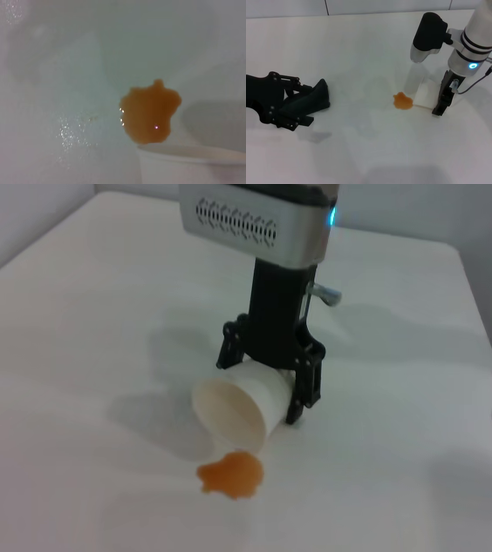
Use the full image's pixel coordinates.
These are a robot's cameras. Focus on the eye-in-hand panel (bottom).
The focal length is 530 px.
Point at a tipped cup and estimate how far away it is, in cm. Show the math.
Pixel: (237, 408)
Edges: (214, 436), (265, 366)
Span in pixels = sqrt((265 - 214)^2 + (436 - 366)^2) = 87 px
Actual span: about 7.4 cm
Depth = focal length * actual span / span in pixels = 530 * 7.4 / 87 = 45.1 cm
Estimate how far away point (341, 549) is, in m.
0.382
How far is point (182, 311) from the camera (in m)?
0.617
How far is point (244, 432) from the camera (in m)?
0.445
